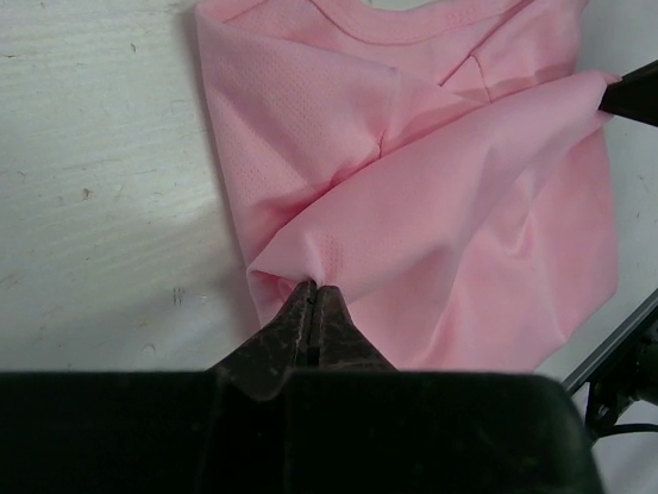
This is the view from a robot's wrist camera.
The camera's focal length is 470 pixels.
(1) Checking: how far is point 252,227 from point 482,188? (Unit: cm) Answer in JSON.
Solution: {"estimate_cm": 10.2}
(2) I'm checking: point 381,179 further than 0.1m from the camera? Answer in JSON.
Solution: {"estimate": true}
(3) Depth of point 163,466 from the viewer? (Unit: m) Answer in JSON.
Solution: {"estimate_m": 0.031}
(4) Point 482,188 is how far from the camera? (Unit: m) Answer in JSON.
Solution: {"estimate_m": 0.202}
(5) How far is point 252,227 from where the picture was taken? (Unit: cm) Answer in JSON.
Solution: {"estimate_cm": 16.7}
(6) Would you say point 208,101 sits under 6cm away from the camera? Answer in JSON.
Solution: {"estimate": false}
